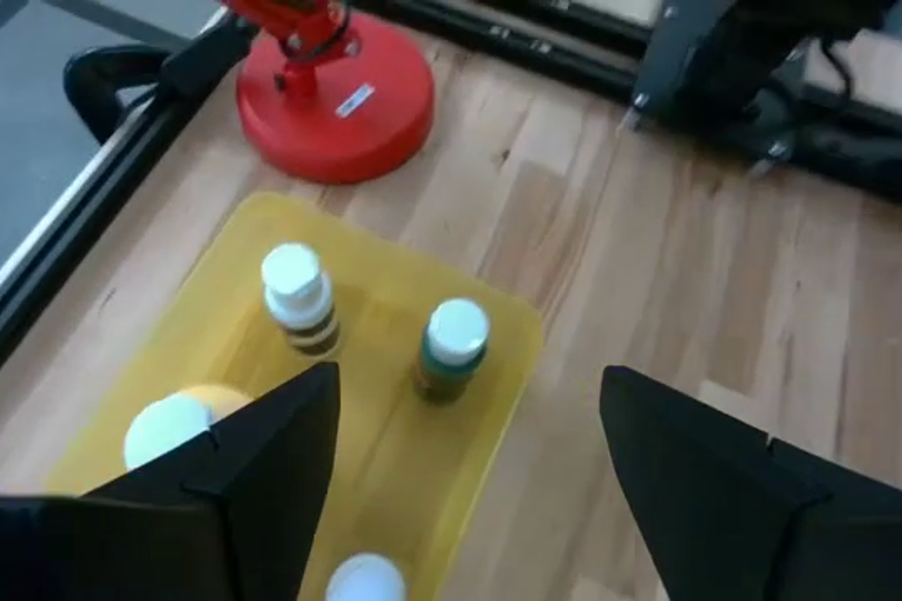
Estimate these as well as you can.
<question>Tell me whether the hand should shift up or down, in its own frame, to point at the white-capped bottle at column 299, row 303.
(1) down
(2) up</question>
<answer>(1)</answer>
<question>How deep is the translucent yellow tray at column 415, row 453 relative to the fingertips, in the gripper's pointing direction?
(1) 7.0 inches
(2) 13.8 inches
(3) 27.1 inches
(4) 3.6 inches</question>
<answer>(1)</answer>
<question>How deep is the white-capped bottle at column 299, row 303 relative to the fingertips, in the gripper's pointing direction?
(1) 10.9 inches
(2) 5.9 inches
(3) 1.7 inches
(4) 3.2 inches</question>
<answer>(2)</answer>
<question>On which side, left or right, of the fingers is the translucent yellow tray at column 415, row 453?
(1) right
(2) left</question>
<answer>(2)</answer>
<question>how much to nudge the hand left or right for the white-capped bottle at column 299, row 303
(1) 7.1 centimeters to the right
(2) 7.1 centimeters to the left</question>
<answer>(2)</answer>
